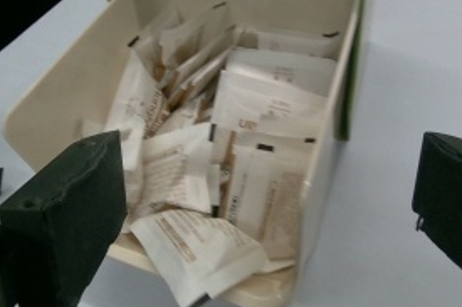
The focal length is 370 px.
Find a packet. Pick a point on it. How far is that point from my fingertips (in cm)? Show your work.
Where the fingertips would meet: pixel (268, 148), depth ≈ 11.2 cm
Packet: pixel (204, 255), depth ≈ 15.5 cm
Ahead = object depth - fingertip depth = 15.5 - 11.2 = 4.3 cm
Right of the fingertips ≈ -2.4 cm
Down from the fingertips ≈ 4.8 cm
Distance = √(ahead² + right² + down²) = √(4.3² + (-2.4)² + 4.8²) = 6.9 cm
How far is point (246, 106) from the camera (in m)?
0.191
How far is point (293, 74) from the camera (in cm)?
20.9
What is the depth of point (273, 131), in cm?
17.7
